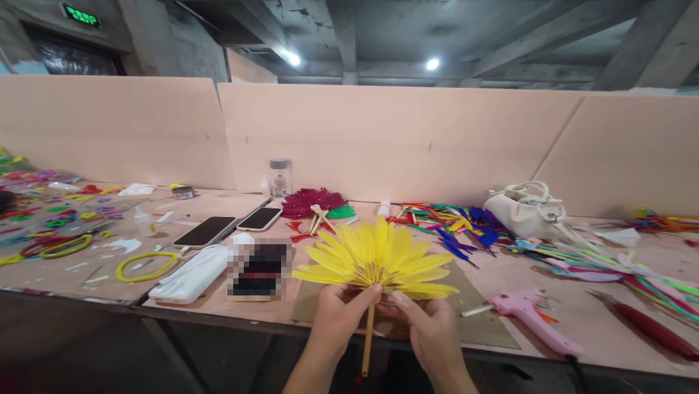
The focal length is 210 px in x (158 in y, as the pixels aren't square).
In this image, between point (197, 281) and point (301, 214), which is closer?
point (197, 281)

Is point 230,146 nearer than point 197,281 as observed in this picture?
No

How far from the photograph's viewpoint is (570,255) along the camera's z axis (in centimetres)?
52.9

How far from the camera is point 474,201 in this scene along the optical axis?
0.809 meters

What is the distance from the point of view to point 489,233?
2.029 ft

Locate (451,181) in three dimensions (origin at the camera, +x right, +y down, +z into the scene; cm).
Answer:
(35.4, -7.3, 76.6)

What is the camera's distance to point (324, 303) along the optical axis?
27.4 centimetres

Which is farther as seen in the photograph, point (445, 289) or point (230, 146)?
point (230, 146)

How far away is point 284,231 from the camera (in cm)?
56.4

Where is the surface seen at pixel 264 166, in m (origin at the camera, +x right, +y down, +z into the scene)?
(-0.315, -0.151, 0.764)

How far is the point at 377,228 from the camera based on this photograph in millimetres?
302

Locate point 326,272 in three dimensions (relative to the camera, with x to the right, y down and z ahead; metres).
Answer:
(-0.033, 0.141, 0.298)

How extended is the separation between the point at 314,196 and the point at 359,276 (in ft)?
1.549

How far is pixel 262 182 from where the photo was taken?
0.794 metres

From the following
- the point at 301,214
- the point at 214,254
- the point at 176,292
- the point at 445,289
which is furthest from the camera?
the point at 301,214

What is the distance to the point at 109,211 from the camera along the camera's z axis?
625 mm

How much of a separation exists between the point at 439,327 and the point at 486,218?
0.566 m

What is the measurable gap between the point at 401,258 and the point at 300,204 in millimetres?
477

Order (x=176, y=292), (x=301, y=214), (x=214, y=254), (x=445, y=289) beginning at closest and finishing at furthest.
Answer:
(x=445, y=289) → (x=176, y=292) → (x=214, y=254) → (x=301, y=214)

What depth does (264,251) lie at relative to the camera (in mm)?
454

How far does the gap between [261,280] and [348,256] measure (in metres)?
0.182

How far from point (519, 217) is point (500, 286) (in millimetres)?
304

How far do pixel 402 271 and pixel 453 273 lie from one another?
22.8cm
